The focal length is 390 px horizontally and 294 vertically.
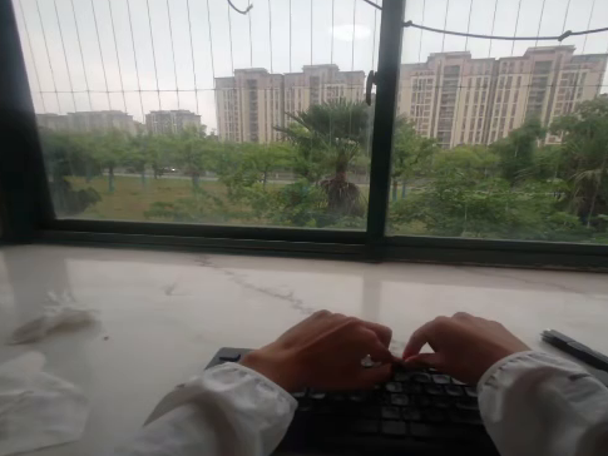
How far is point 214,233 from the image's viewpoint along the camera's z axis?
95.4 cm

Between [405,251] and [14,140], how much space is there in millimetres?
1000

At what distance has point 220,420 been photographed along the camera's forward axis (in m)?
0.276

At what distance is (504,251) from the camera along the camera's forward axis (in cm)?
85.0

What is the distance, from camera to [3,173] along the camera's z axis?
1037 mm

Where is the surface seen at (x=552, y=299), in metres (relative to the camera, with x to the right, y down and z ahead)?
(0.434, 0.164, 0.637)

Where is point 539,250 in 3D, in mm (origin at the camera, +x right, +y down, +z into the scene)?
(531, 67, 832)

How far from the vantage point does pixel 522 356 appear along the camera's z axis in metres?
0.287

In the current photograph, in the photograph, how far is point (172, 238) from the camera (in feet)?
3.236

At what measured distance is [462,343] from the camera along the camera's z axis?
1.062 ft

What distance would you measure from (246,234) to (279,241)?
0.082 m

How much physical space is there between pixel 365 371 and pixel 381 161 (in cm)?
59.5

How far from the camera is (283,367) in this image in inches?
12.80

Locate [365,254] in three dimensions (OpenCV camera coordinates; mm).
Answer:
(151, 84, 919)

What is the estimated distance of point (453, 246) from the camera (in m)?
0.872
